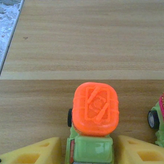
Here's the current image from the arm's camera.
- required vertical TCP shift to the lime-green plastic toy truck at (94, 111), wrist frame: up 3 cm
